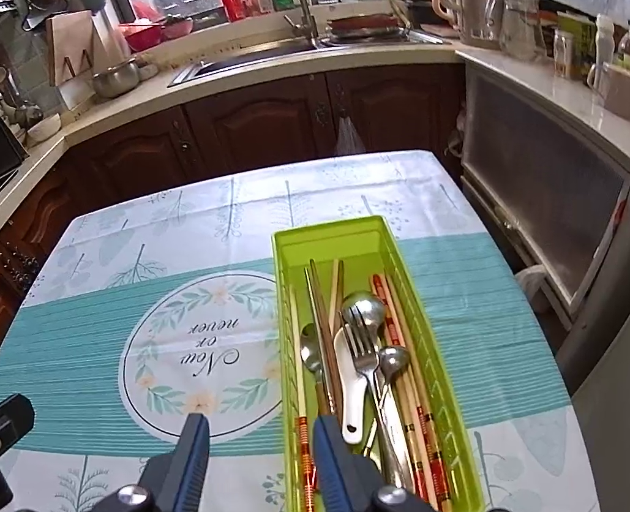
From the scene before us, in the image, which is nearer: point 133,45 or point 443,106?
point 443,106

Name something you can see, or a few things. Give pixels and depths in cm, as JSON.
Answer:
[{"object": "tray", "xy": [442, 370], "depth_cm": 24.3}, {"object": "fork", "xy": [360, 343], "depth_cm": 30.5}]

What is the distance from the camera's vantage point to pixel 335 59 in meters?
0.843

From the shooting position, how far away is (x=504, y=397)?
0.265 metres

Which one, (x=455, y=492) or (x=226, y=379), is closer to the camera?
(x=455, y=492)

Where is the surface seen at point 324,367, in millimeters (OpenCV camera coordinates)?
(8, 86, 282)

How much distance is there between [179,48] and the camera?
47.72 inches

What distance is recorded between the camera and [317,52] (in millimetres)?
885

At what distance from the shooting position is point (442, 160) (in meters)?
1.041

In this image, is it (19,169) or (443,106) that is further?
(443,106)

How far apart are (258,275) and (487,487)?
31.0 cm

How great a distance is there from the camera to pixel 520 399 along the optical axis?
0.262 m

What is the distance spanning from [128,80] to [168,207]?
793 millimetres

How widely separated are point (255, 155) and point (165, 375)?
2.505 ft

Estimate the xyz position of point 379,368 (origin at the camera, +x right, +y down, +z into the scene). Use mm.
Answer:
(54, 88, 288)

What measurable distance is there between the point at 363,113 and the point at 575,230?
594 mm

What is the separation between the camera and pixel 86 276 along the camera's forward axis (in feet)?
1.530

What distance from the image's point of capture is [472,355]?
0.302 metres
